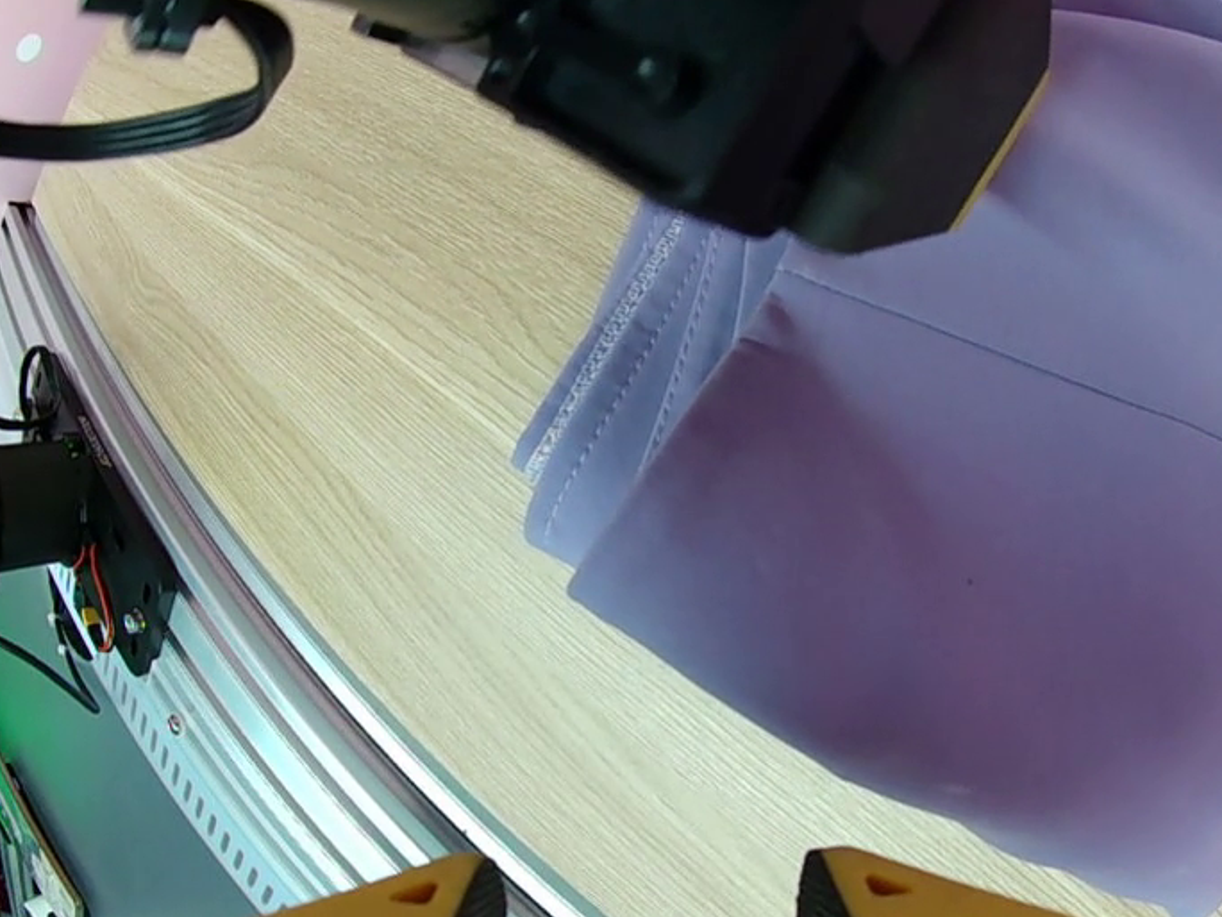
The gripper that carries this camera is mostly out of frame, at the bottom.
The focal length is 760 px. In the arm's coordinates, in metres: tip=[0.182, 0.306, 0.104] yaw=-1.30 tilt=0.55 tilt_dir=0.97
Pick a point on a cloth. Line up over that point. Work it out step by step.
Cloth: pixel (981, 519)
Going straight down, the gripper lands at: (795, 686)
Error right in the image ≈ 0.043 m
Error up in the image ≈ 0.044 m
Image right, in the arm's axes = (cos(yaw), sin(yaw)) = (cos(-1.30), sin(-1.30)) = (0.267, -0.964)
Image up, in the arm's axes = (-sin(yaw), cos(yaw)) = (0.964, 0.267)
Move = error right × image right + error up × image up = 0.043 × (0.267, -0.964) + 0.044 × (0.964, 0.267) = (0.054, -0.030) m
New position = tip + move = (0.182, 0.306) + (0.054, -0.030) = (0.236, 0.276) m
Distance to move = √(0.054² + (-0.030)²) = 0.062 m
Already lined up (within 0.02 m)? 0.062 ≥ 0.02, so no
